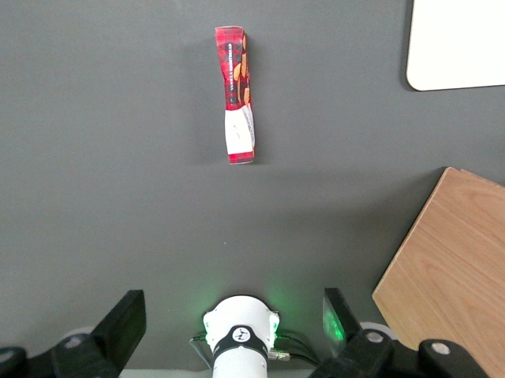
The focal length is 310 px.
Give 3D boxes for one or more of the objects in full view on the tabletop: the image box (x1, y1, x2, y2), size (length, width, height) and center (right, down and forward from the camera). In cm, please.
- red snack bar: [215, 26, 255, 164]; [21.7, 4.8, 10.5]; [-2.6, -15.6, 53.6] cm

